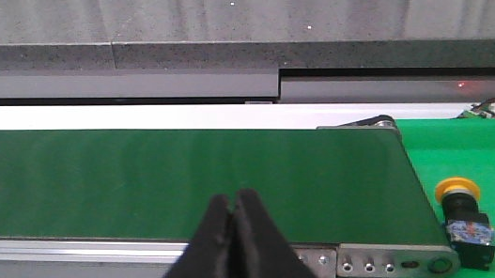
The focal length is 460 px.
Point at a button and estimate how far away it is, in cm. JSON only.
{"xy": [463, 219], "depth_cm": 38.7}
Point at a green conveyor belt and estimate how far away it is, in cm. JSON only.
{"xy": [166, 179], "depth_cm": 39.2}
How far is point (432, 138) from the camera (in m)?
0.520
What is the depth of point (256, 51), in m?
0.596
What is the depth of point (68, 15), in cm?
71.2
